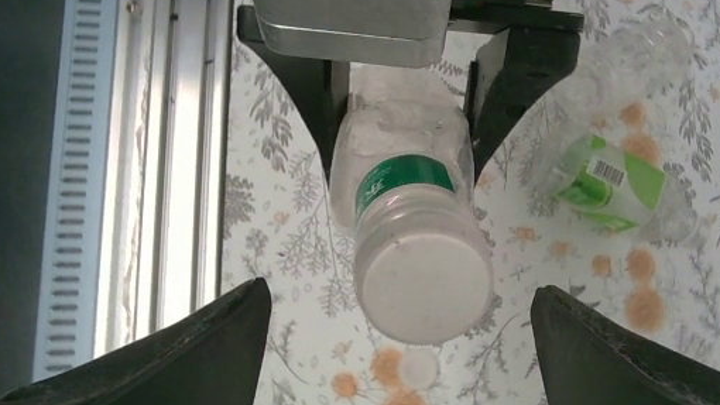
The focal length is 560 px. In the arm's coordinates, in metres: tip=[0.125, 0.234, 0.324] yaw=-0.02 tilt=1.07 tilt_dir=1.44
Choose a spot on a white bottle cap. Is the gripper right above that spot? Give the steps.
White bottle cap: at (415, 369)
Going straight down, the gripper lands at: (395, 297)
Gap right in the image ≈ 0.072 m
Gap up in the image ≈ -0.040 m
Image right, in the arm's axes = (cos(yaw), sin(yaw)) = (cos(-0.02), sin(-0.02)) = (1.000, -0.020)
Image up, in the arm's axes = (-sin(yaw), cos(yaw)) = (0.020, 1.000)
Move = gap right × image right + gap up × image up = 0.072 × (1.000, -0.020) + (-0.040) × (0.020, 1.000) = (0.071, -0.041) m
New position = tip + move = (0.125, 0.234) + (0.071, -0.041) = (0.196, 0.193) m
Distance to move = √(0.071² + (-0.041)²) = 0.082 m
Lined up (within 0.02 m)? 0.082 ≥ 0.02, so no
